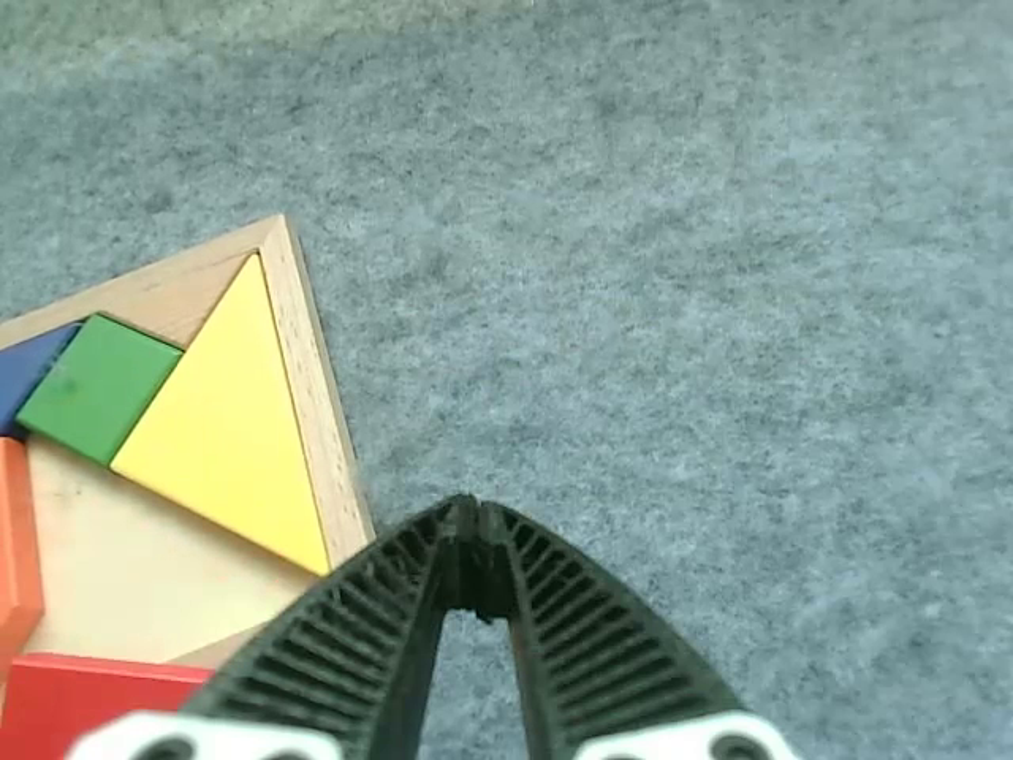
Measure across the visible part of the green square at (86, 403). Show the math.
True size: about 3.4 cm
Opposite edges: (60, 443), (135, 331)
Size in the image = sqrt((135 - 60)^2 + (443 - 331)^2) = 135 px
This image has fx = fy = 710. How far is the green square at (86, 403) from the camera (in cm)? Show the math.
Distance from the camera = focal length * true size / size in the image = 710 * 3.4 / 135 = 17.9 cm
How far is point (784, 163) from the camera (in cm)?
19.6
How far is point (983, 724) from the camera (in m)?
0.135
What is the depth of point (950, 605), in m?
0.145
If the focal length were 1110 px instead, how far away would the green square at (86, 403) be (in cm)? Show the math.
Distance from the camera = focal length * true size / size in the image = 1110 * 3.4 / 135 = 28.0 cm
